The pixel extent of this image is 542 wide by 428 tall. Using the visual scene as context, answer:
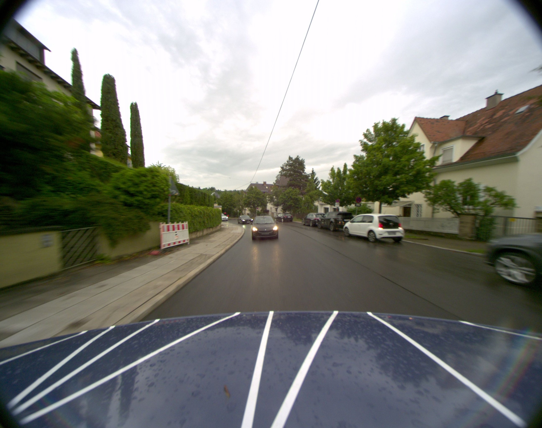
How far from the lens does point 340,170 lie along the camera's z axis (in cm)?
1969

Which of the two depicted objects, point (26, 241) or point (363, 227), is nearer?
point (26, 241)

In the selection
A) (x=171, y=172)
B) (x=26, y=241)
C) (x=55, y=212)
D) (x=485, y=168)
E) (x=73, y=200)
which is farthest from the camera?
(x=171, y=172)

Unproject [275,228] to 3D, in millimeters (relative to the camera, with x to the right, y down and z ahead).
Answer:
(232, 800, 12704)

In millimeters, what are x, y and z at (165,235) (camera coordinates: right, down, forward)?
(-4160, 734, 7433)

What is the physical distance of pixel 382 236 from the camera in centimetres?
931

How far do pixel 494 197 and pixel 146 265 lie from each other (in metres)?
17.7

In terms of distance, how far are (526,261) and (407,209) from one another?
16.4 metres

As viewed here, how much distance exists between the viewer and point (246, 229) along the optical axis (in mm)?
21262

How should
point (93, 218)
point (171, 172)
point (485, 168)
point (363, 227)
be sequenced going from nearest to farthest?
point (93, 218) < point (363, 227) < point (485, 168) < point (171, 172)

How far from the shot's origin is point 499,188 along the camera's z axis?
1187cm

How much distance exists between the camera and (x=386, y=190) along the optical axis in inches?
487

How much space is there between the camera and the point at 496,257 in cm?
419

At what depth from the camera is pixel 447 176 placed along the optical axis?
49.5 feet

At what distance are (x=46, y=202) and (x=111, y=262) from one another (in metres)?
2.84

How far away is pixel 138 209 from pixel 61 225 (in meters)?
1.88

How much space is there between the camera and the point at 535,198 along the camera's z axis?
1130 centimetres

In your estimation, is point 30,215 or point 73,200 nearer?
point 30,215

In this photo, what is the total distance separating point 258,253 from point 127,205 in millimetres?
5056

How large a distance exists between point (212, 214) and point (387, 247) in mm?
11912

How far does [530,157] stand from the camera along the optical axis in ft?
36.1

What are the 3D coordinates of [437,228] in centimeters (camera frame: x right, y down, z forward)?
(1148, 85, 1320)
